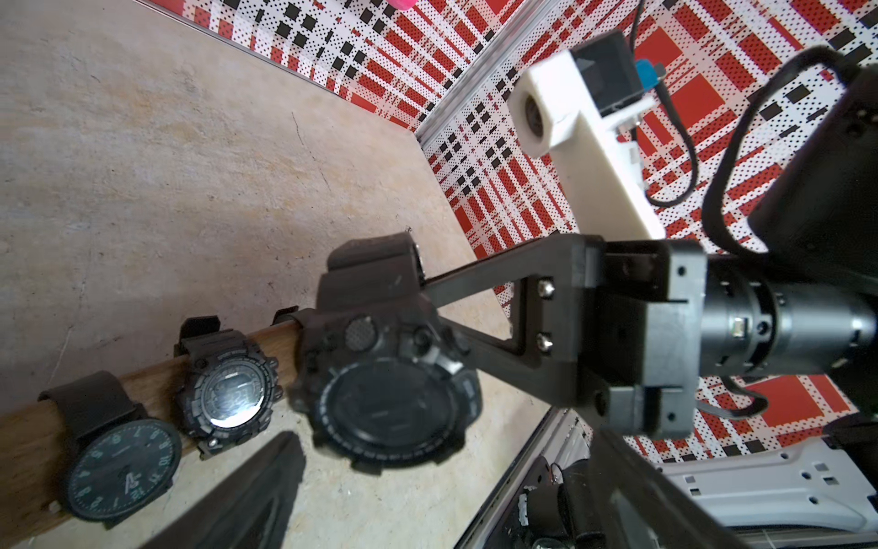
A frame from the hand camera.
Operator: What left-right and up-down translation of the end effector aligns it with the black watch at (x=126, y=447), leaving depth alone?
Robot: Left 5.8 inches, down 1.8 inches
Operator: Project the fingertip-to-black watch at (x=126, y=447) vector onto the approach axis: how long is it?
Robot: 1.2 inches
